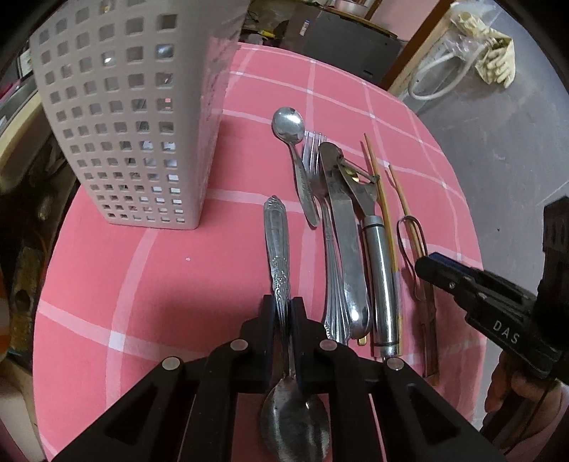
(1) Give an estimate of the distance between the steel-handled peeler seen at column 379, row 267 and the white perforated caddy seen at column 135, row 117. Give it in inches. Format: JSON
Solution: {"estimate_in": 6.1}
(2) Distance between the small spoon seen at column 288, row 123 and the surface at column 271, row 429 please
Give it in inches. Format: JSON
Solution: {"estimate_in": 9.0}
(3) is the large spoon seen at column 279, row 245 closer than 12in to the camera
Format: JSON
Solution: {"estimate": true}
(4) How far is the small spoon seen at column 288, row 123 from me, looking through this camera in inches? Format: JSON
Solution: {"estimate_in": 7.1}
